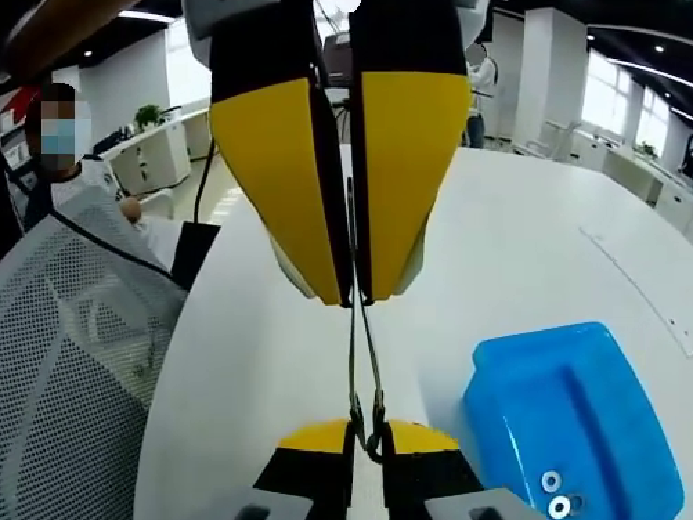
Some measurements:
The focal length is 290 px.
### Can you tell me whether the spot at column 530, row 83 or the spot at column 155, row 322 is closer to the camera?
the spot at column 155, row 322

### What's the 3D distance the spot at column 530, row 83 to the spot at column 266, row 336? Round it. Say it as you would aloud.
one hundred seventy-nine inches

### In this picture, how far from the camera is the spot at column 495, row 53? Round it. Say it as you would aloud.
one hundred twenty-five inches

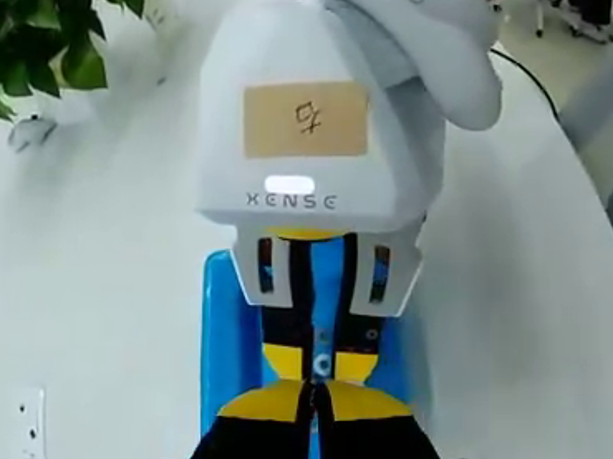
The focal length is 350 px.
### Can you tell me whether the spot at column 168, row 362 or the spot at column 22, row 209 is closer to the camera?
the spot at column 168, row 362

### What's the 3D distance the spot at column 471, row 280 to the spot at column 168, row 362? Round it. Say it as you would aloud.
ten inches

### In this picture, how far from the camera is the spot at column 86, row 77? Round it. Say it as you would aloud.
thirteen inches

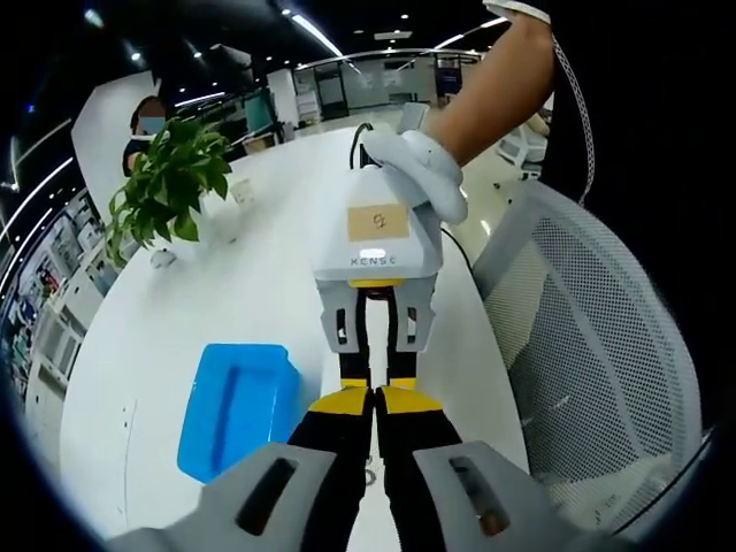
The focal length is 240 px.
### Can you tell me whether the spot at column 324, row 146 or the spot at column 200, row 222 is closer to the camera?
the spot at column 200, row 222

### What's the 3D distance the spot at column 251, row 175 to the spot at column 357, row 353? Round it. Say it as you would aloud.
forty-one inches

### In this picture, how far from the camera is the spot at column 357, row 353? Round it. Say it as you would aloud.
seven inches

